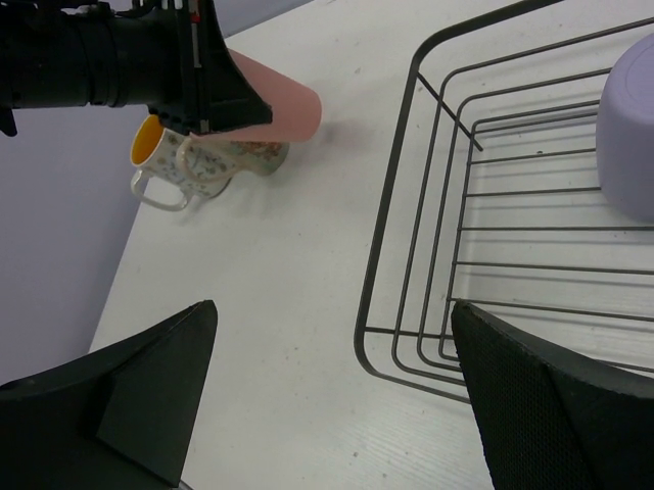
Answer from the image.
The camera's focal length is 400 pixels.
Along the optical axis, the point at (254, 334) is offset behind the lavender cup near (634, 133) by 285 mm.
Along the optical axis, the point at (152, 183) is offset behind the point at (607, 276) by 484 mm.
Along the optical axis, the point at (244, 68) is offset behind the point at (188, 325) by 225 mm.
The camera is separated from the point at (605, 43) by 329 mm.
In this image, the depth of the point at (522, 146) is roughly 347 mm.
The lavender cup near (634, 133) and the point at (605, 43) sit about 199 mm from each other.
